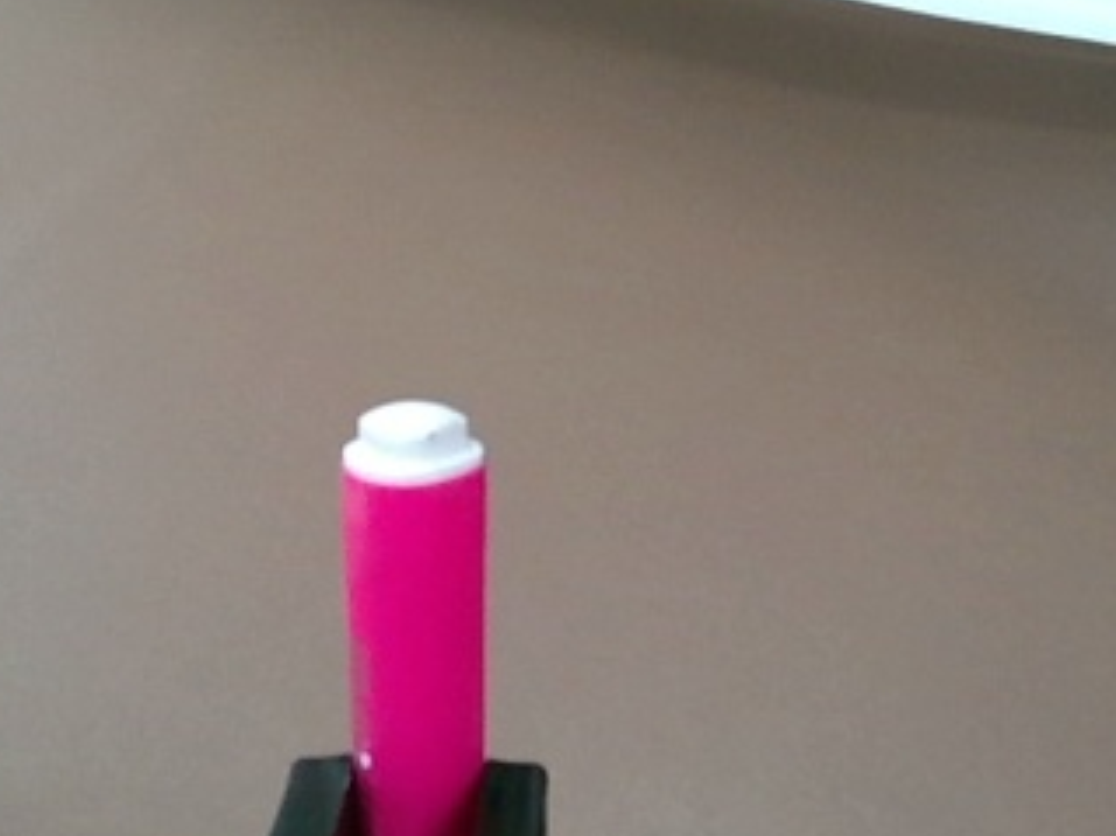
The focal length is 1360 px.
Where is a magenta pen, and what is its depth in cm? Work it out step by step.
Pixel: (411, 463)
Edges: (362, 799), (477, 799)
Span in the image = 477 - 362 = 115 px
Actual span: about 1.2 cm
Distance = focal length * actual span / span in the image = 1360 * 1.2 / 115 = 14.2 cm
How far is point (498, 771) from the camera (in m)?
0.15
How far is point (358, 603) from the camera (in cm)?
14.0
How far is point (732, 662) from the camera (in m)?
0.37
